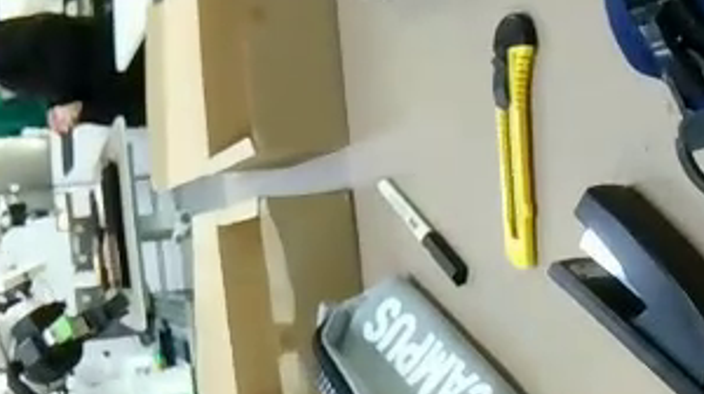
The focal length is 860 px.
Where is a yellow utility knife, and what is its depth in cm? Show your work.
Location: (517, 43)
Edge pixels: (515, 15), (515, 266)
Size in pixels = 266 - 15 = 251 px
Physical size: about 14.7 cm
Depth = focal length * physical size / size in pixels = 860 * 14.7 / 251 = 50.4 cm
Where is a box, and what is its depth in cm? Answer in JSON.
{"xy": [261, 83], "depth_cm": 71.3}
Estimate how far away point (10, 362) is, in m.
0.981
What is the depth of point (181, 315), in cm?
266.2
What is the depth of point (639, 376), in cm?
41.9
